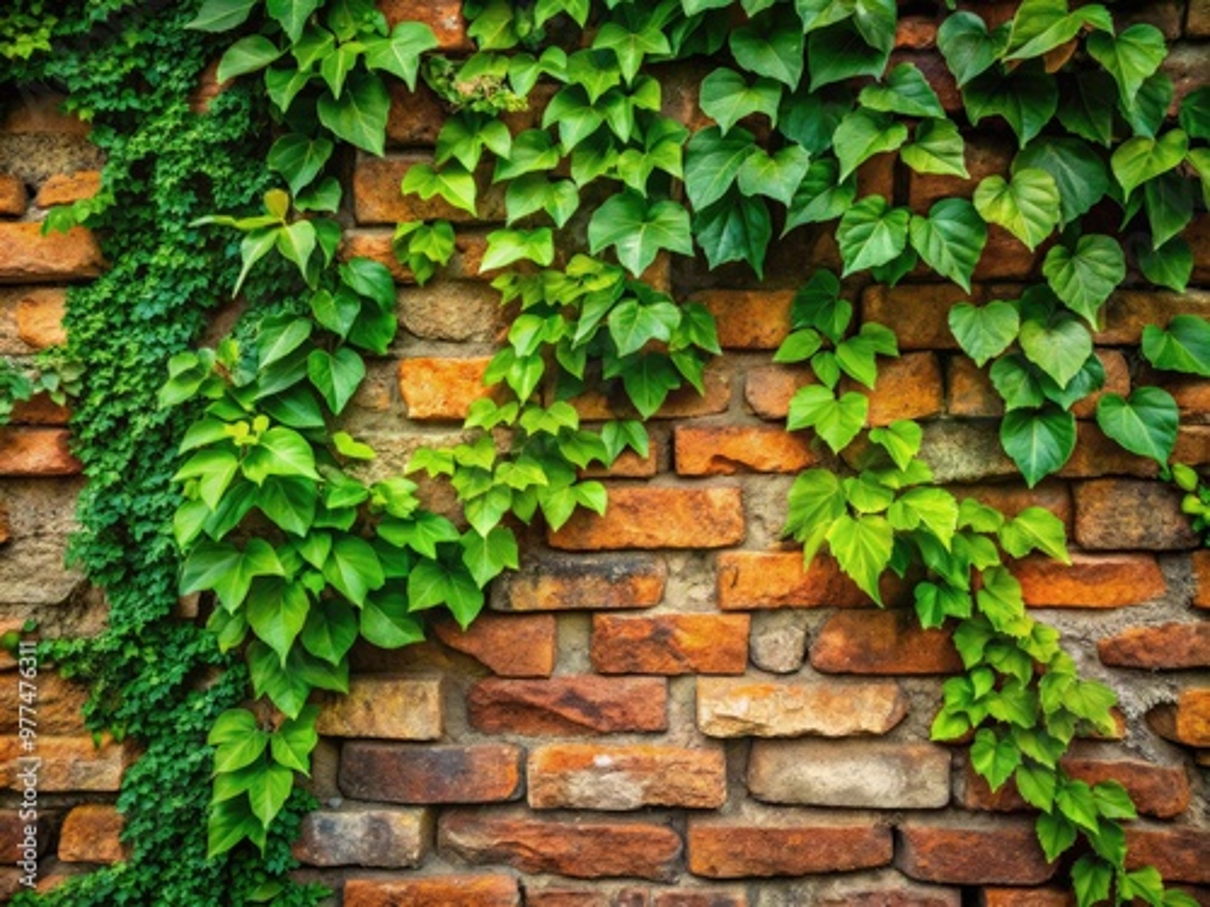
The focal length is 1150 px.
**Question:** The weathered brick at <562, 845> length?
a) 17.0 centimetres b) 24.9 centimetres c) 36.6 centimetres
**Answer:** b

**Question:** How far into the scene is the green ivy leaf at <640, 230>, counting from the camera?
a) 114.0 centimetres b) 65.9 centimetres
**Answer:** a

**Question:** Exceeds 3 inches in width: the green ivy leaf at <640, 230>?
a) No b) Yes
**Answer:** b

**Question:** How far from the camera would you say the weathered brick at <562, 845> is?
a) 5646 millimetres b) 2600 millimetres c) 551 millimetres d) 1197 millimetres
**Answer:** d

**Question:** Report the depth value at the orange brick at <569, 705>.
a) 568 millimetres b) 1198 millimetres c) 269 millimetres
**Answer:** b

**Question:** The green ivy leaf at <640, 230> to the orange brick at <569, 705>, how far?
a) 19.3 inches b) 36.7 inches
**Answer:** a

